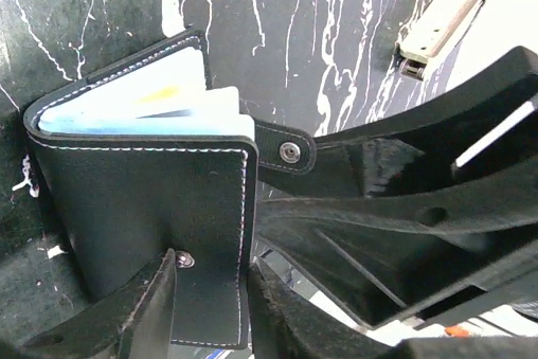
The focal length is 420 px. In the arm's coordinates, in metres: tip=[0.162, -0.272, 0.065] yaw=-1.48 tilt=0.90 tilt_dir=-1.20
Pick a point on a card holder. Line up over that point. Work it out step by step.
Card holder: at (136, 197)
Spot straight below the gripper: (209, 263)
Error right in the picture ≈ -0.015 m
Error up in the picture ≈ 0.031 m
Picture right, in the arm's axes = (cos(yaw), sin(yaw)) = (cos(-1.48), sin(-1.48)) = (0.091, -0.996)
Picture up, in the arm's axes = (-sin(yaw), cos(yaw)) = (0.996, 0.091)
Move = error right × picture right + error up × picture up = -0.015 × (0.091, -0.996) + 0.031 × (0.996, 0.091) = (0.030, 0.018) m
Goal = tip + move = (0.162, -0.272) + (0.030, 0.018) = (0.192, -0.254) m
Distance to move = √(0.030² + 0.018²) = 0.035 m
Lined up to begin with (within 0.02 m)? 0.035 ≥ 0.02, so no
